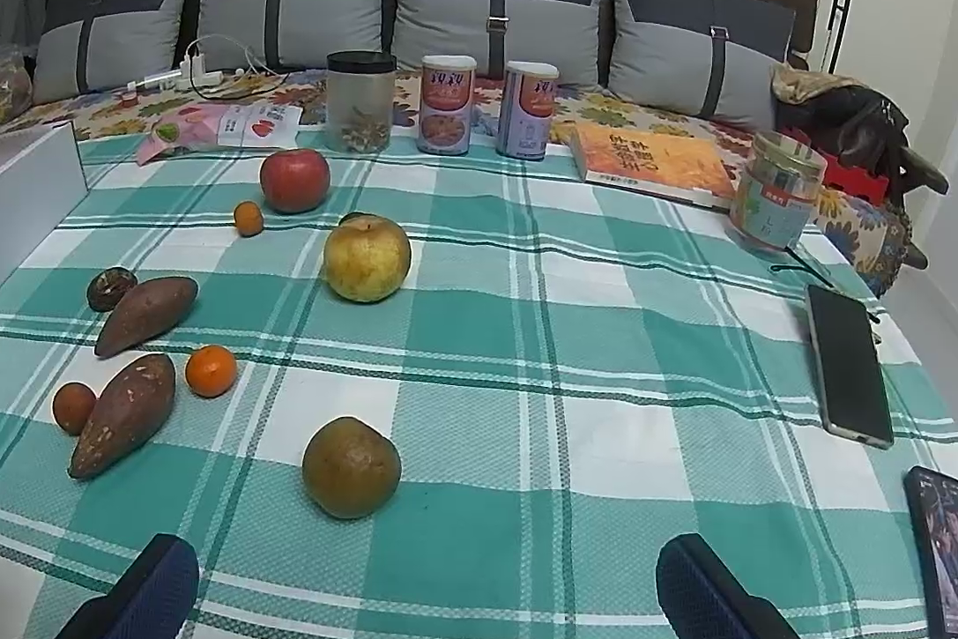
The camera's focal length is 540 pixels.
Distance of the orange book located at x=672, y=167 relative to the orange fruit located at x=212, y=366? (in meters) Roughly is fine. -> 0.59 meters
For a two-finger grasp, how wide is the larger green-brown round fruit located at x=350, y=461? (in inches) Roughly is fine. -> 2 inches
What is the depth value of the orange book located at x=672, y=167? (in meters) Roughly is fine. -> 0.60 meters
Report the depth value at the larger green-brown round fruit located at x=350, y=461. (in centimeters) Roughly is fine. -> 25 centimeters
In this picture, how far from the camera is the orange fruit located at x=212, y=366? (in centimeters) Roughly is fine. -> 32 centimeters
